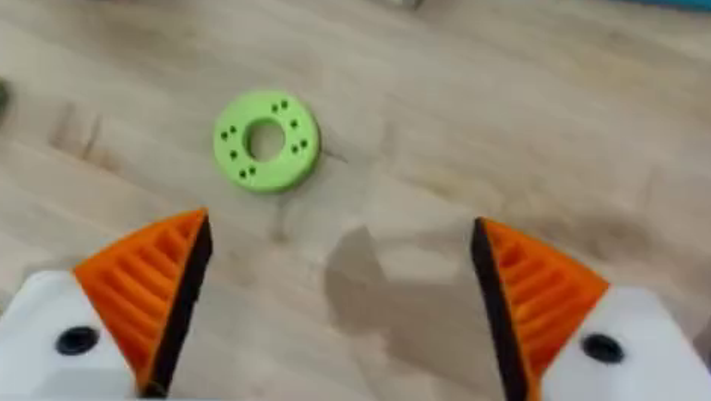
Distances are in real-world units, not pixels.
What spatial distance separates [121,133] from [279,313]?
0.218 metres

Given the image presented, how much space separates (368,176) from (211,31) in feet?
0.648

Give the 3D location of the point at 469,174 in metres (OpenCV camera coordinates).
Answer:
(0.093, -0.021, 0.462)

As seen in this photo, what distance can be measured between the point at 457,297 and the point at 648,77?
23.4cm

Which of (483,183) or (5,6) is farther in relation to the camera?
(5,6)

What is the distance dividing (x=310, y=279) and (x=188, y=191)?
0.134 metres

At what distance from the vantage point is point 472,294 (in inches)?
17.77

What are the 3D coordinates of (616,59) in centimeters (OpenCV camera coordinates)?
(21.1, -11.5, 46.2)

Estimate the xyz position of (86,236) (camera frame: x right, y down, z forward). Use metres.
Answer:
(-0.242, 0.033, 0.485)

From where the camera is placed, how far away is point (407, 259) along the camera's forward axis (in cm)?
45.9

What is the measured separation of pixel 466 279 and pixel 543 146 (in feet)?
0.411

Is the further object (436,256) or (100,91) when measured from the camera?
(100,91)

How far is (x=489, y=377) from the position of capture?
1.457 ft

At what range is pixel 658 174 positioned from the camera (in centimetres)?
44.9

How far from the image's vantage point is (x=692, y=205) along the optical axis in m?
0.444

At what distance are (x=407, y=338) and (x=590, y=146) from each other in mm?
214

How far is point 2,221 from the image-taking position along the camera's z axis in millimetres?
494

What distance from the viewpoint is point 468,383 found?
1.459ft

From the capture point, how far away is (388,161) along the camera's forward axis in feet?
1.537

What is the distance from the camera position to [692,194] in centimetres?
44.5

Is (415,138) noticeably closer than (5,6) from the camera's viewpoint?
Yes
